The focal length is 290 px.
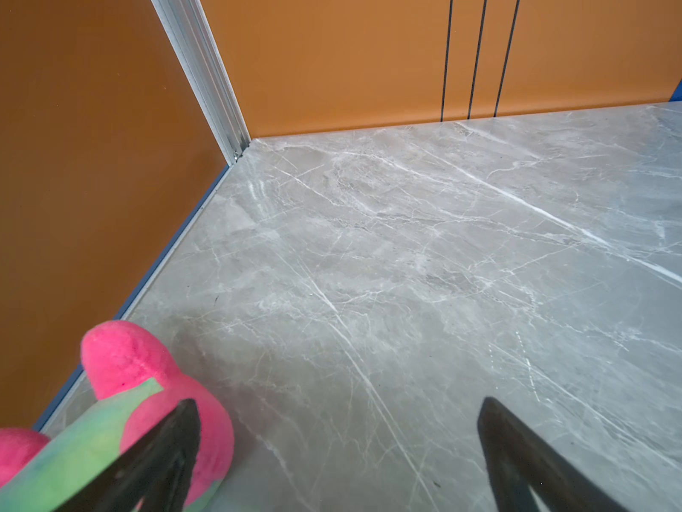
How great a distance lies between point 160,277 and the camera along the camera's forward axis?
284 millimetres

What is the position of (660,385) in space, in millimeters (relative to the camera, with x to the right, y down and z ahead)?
(176, 66, 158)

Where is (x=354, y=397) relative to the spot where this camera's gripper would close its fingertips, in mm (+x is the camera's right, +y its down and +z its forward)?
(8, 34, 86)

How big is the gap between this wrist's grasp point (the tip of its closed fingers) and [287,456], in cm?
9.9

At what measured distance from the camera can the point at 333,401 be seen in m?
0.183

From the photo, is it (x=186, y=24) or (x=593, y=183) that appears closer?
(x=593, y=183)

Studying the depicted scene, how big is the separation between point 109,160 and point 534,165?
44.7cm

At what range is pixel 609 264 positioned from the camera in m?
0.210

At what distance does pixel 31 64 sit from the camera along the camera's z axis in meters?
0.239

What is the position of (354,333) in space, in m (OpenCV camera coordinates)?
(0.010, 0.053, 0.211)

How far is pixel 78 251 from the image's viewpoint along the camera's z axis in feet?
0.907

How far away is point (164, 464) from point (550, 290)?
236 mm

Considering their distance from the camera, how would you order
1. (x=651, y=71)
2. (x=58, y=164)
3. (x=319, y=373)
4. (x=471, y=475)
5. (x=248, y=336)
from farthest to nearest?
1. (x=651, y=71)
2. (x=58, y=164)
3. (x=248, y=336)
4. (x=319, y=373)
5. (x=471, y=475)

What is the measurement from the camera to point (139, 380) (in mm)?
154

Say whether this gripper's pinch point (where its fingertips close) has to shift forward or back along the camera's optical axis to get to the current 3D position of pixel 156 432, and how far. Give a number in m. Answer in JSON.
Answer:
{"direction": "back", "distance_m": 0.020}

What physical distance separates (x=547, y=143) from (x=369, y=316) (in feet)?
0.925

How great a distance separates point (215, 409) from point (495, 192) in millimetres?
287

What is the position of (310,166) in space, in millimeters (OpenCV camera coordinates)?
(-41, -109, 373)

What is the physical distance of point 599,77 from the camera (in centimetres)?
36.0

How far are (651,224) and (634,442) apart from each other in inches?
6.63

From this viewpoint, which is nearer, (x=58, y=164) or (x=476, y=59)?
(x=58, y=164)

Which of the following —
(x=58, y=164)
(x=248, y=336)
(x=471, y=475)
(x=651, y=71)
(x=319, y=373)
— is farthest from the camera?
(x=651, y=71)

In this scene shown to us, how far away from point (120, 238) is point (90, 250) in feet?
0.108

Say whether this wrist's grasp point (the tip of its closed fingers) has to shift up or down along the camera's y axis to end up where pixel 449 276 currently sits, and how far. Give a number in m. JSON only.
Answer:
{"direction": "up", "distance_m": 0.034}

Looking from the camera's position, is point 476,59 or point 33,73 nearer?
point 33,73

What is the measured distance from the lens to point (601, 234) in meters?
0.228

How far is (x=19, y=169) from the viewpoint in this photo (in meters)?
0.233
